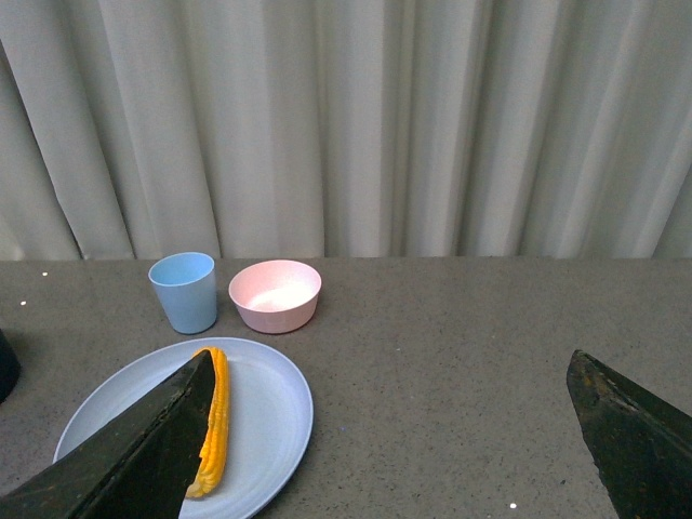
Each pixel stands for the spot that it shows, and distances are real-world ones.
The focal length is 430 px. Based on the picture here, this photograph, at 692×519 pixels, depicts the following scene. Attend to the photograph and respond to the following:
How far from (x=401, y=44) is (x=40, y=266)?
65.3 cm

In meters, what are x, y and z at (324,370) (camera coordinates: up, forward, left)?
(-0.118, 0.482, 0.024)

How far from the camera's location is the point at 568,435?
0.402m

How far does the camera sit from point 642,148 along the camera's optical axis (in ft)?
2.089

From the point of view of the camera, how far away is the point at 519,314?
57.2 centimetres

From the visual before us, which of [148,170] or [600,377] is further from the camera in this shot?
[148,170]

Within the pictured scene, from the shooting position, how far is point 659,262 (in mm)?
692

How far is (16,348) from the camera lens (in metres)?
0.520

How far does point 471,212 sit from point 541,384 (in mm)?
330

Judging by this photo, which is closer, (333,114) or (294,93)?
(294,93)

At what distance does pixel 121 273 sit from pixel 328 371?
39.7cm

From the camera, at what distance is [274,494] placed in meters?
0.325

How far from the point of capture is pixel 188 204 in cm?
65.1

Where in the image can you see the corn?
(213, 418)

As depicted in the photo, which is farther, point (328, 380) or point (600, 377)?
point (328, 380)

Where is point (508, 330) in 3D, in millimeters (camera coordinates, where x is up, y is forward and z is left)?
(-83, 541, -204)

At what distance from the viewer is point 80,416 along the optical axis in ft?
1.282

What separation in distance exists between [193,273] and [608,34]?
0.620 m
